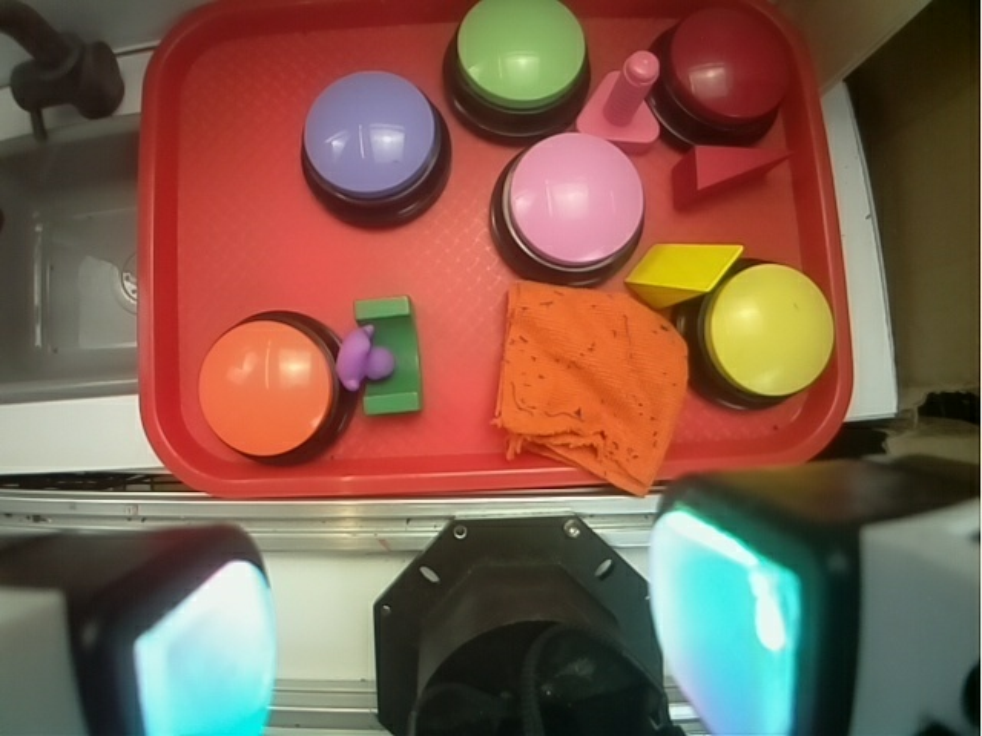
To pick up the orange button near (267, 376), how wide is it across?
(A) 6.9 cm
(B) 11.2 cm

(A) 6.9 cm

What's the range from the camera to the orange button near (267, 376)?
(A) 7.7 cm
(B) 14.0 cm
(C) 46.4 cm
(D) 25.5 cm

(D) 25.5 cm

How far is the tray from me, looking through this camera?
(A) 29.0 cm
(B) 15.1 cm
(C) 7.9 cm
(D) 4.1 cm

(A) 29.0 cm

Give the depth of the green block relative to the camera.
(A) 26.1 cm
(B) 45.9 cm
(C) 14.8 cm
(D) 80.7 cm

(A) 26.1 cm

